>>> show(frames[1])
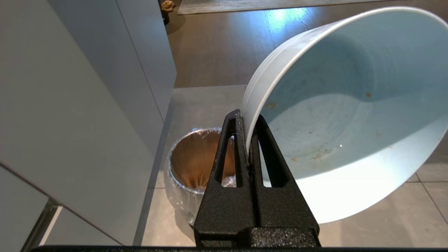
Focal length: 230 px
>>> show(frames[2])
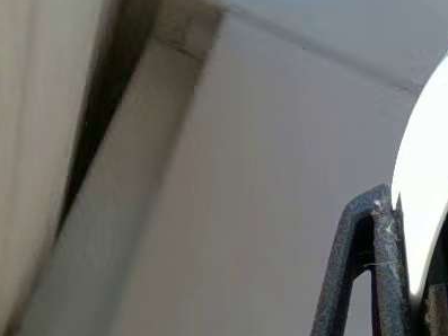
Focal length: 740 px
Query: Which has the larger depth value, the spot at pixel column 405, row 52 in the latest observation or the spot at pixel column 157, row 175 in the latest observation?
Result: The spot at pixel column 405, row 52 in the latest observation
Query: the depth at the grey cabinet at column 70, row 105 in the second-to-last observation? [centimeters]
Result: 37 cm
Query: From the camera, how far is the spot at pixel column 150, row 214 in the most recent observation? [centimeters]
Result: 35 cm
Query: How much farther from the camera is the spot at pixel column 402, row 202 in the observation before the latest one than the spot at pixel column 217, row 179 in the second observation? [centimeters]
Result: 33 cm
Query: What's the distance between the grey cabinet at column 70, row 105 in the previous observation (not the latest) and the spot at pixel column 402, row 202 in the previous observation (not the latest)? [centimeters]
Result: 91 cm
